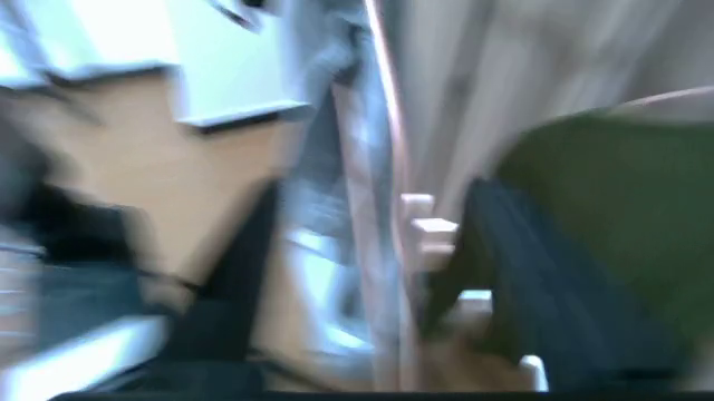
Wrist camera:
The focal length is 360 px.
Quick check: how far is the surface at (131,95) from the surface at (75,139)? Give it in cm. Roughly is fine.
42
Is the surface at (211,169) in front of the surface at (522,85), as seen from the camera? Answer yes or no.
no
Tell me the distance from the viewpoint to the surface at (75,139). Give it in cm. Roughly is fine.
183
